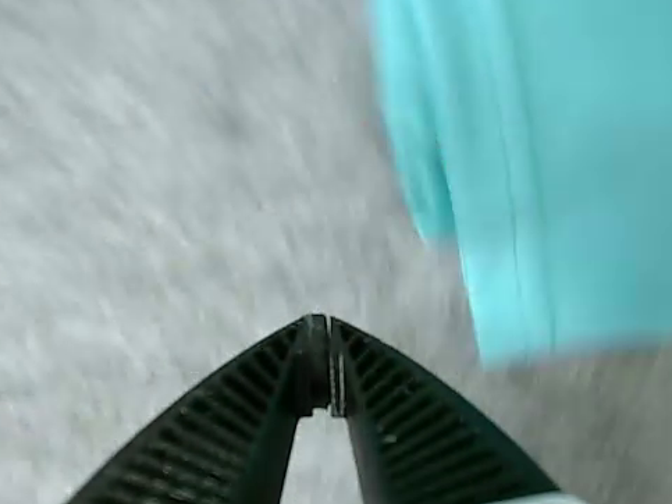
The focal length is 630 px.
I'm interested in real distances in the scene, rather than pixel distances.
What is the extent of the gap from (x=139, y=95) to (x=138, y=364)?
74mm

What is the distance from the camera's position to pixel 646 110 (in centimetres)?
14.4

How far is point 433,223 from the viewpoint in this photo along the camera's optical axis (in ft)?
0.52

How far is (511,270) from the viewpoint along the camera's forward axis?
16.4 centimetres

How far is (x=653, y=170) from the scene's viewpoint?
15.1 centimetres

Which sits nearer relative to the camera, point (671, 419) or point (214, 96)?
point (214, 96)

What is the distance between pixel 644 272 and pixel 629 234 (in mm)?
12

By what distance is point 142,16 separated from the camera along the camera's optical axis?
13.8 centimetres

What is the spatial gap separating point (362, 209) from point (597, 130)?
2.31 inches

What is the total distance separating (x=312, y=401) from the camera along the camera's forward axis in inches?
4.76

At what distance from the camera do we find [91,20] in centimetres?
13.9

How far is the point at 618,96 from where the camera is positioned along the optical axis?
0.14 metres

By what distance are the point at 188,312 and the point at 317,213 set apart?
0.148 ft

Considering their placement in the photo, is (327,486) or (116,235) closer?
(116,235)

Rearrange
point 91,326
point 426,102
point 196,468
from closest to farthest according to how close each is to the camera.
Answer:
1. point 196,468
2. point 426,102
3. point 91,326

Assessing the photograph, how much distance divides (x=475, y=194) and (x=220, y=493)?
96 millimetres

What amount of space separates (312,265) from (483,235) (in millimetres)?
44

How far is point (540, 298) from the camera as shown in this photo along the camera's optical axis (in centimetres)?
16.8

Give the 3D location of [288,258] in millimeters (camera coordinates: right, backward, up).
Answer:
(-12, -164, -2)

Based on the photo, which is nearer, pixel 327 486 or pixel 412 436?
pixel 412 436

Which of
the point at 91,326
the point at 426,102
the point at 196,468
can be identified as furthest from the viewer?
the point at 91,326

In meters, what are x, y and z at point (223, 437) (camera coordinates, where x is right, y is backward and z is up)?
(-0.017, -0.095, -0.027)

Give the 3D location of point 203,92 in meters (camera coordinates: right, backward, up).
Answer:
(-0.030, -0.146, 0.037)
